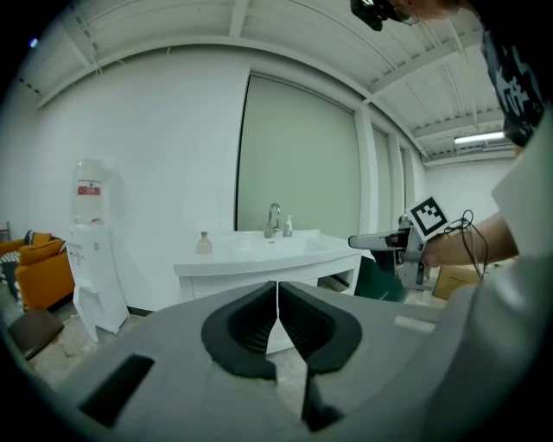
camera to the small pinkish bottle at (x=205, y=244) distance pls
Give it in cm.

58.4

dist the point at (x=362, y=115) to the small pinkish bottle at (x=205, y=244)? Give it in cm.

246.4

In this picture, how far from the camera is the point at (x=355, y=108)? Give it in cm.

145.1

